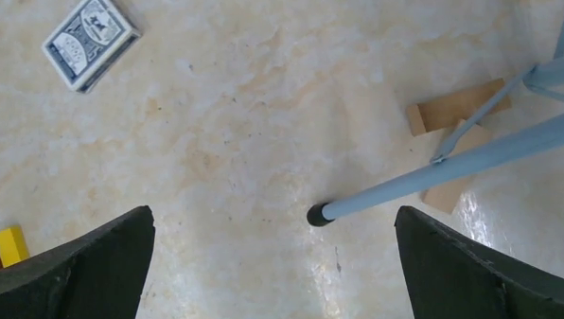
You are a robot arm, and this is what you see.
<question>I'd like the distance from the camera to pixel column 227, row 85. Measure in cm. Leave out the unit.</question>
<answer>39.3</answer>
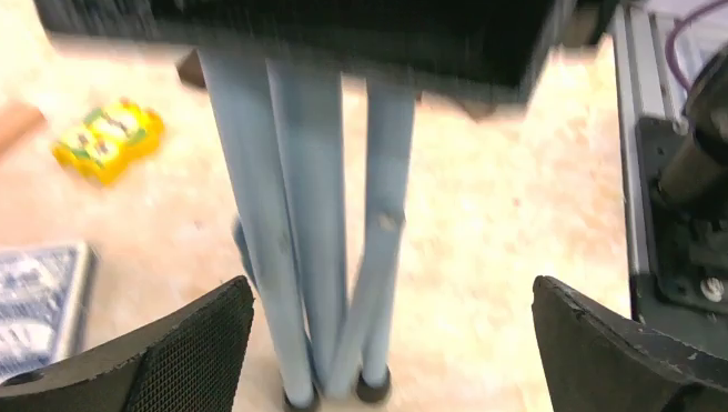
<question>I'd like the distance from the camera to pixel column 683, row 321. Measure in cm. Leave out the unit.</question>
<answer>30.1</answer>
